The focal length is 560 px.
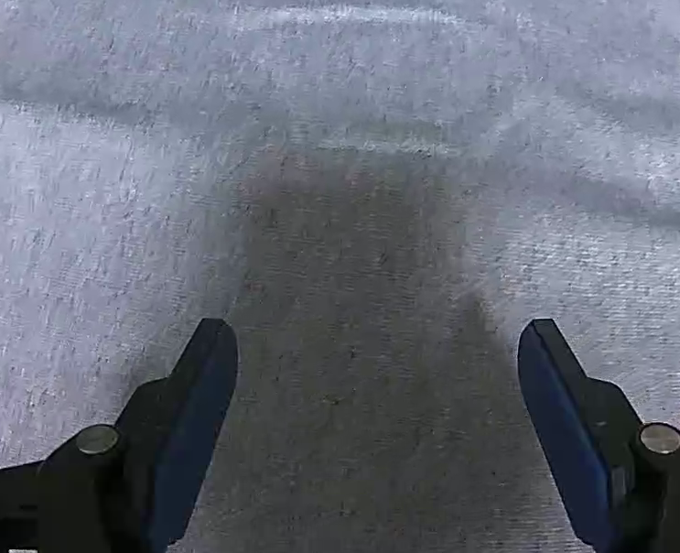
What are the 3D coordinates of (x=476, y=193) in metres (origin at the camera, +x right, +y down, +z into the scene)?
(0.044, -0.026, 0.176)

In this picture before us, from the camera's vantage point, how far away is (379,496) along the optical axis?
0.475ft

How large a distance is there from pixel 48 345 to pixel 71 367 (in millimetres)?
11

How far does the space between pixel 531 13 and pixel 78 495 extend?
22.9 cm

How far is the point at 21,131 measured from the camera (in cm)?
18.7

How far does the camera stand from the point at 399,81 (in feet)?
0.634

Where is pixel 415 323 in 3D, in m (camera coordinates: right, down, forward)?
(0.022, 0.014, 0.162)

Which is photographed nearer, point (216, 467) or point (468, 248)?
point (216, 467)

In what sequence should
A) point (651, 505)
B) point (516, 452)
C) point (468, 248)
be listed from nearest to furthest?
point (651, 505), point (516, 452), point (468, 248)

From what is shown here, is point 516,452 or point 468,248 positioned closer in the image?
point 516,452

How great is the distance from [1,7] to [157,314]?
7.14 inches

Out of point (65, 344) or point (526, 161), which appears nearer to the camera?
point (65, 344)

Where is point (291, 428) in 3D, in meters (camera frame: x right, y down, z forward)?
(-0.014, 0.042, 0.152)

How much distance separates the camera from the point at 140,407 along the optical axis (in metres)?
0.088

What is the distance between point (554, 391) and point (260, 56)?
0.162 meters

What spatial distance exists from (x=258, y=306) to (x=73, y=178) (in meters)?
0.082

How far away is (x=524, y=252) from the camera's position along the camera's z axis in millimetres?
168

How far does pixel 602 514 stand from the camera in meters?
0.071

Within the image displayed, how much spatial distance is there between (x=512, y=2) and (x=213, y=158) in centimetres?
14.1

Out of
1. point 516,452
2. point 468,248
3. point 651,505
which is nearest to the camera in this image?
point 651,505

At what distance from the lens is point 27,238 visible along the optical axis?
0.563 ft

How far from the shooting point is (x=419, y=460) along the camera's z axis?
0.148 meters

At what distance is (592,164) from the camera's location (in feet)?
0.590
